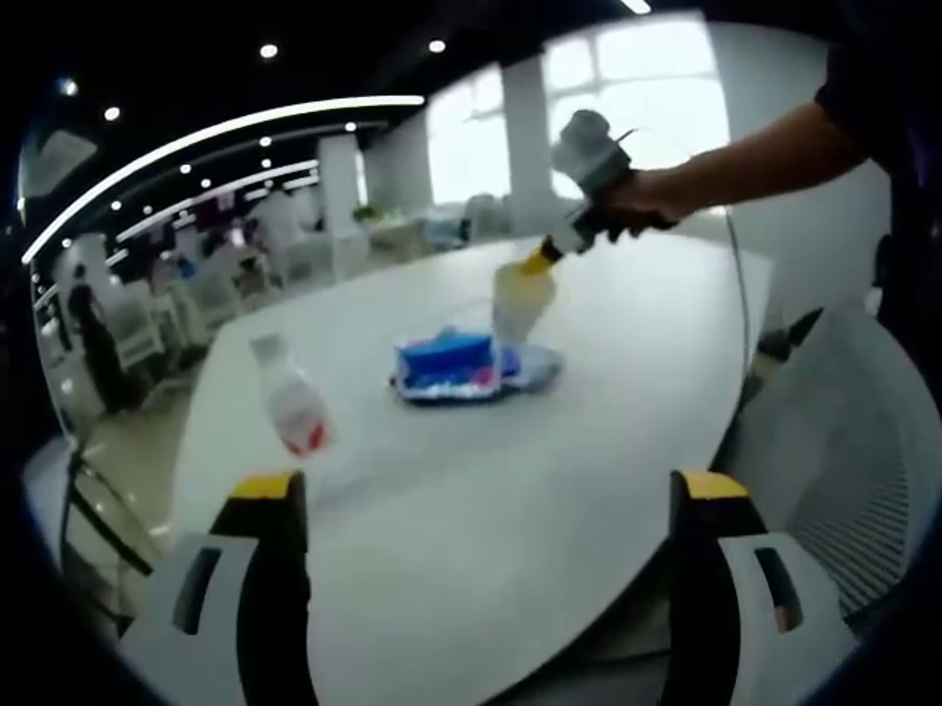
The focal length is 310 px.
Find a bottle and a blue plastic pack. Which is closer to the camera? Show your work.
Bottle: pixel (296, 405), depth ≈ 22.6 cm
Blue plastic pack: pixel (459, 366), depth ≈ 42.2 cm
Depths: 22.6 < 42.2
Answer: bottle
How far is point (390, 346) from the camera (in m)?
0.56
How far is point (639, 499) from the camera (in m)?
0.24
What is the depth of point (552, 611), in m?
0.16
